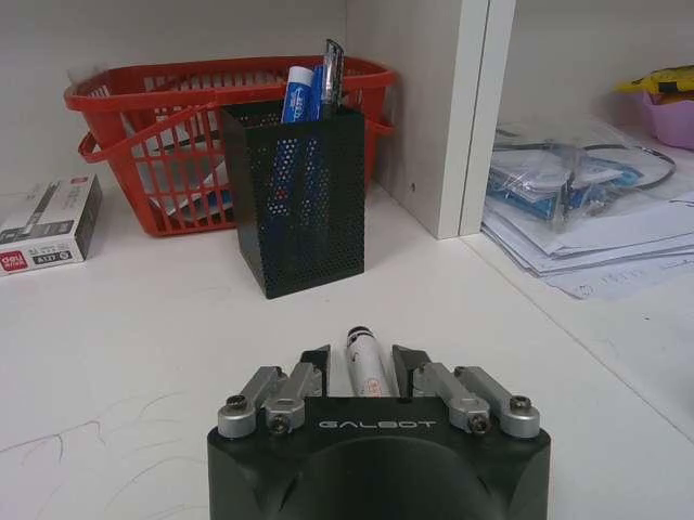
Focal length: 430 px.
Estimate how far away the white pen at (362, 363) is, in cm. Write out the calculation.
Physical size ~ 1.8 cm
Opposite edges: (347, 367), (382, 360)
Size in the image = sqrt((382 - 347)**2 + (367 - 360)**2) = 36 px
Distance from the camera = focal length * physical size / size in the image = 430 * 1.8 / 36 = 21.5 cm
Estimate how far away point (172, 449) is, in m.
0.185
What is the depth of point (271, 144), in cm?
22.7
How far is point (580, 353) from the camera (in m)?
0.226
